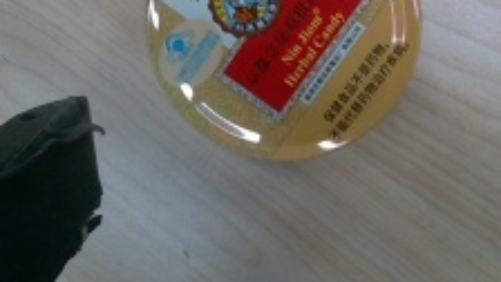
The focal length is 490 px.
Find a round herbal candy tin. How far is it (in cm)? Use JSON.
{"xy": [282, 7], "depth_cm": 12.2}
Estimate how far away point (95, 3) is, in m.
0.14
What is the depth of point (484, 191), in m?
0.15
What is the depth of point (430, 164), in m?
0.15
